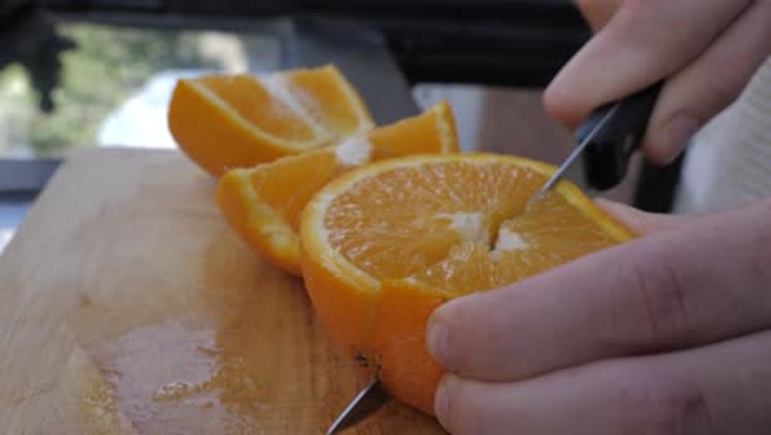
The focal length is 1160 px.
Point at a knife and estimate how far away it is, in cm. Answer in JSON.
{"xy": [607, 142], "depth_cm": 29.1}
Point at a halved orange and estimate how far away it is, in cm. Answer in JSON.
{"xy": [432, 251], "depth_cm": 26.6}
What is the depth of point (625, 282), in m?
0.22
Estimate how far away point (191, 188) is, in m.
0.36
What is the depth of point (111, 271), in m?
0.32
